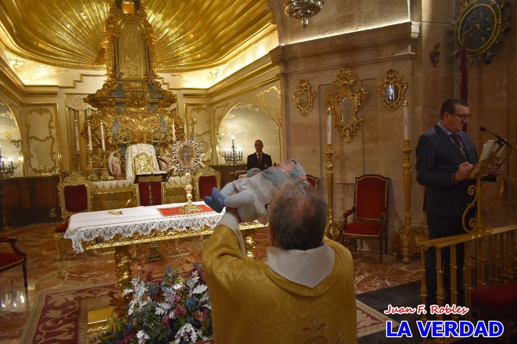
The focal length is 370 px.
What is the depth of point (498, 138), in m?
2.725
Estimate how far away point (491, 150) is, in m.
2.850
